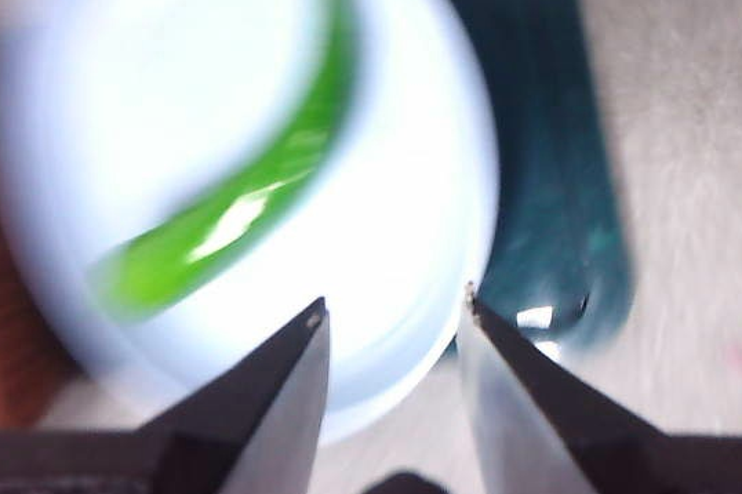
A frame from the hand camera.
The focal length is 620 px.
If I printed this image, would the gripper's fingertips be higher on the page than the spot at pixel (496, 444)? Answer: Yes.
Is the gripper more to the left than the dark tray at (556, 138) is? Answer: Yes.
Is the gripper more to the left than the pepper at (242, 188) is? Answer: No.
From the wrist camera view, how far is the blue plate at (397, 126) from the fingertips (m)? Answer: About 0.104 metres.
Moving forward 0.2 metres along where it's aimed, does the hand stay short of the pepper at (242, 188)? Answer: No.
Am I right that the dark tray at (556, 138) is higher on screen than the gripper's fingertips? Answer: Yes.
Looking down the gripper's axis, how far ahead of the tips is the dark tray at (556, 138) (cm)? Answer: About 8.4 centimetres.
